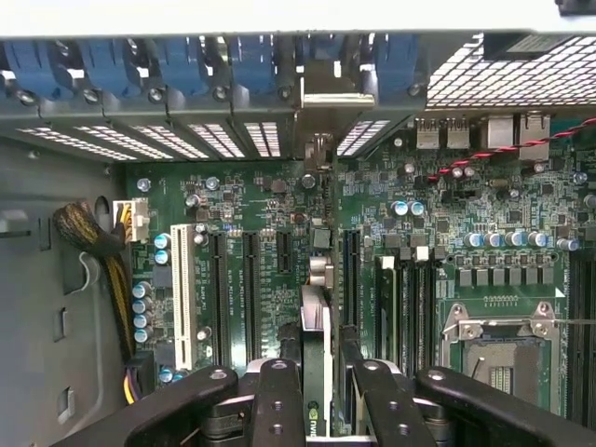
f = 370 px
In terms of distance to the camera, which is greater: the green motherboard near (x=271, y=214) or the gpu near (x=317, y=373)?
The green motherboard.
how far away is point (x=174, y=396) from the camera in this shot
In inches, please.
Roughly 4 in.
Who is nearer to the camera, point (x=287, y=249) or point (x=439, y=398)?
Point (x=439, y=398).
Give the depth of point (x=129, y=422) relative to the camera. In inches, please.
Roughly 3 in.
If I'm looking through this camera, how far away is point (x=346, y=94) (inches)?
Roughly 5 in.
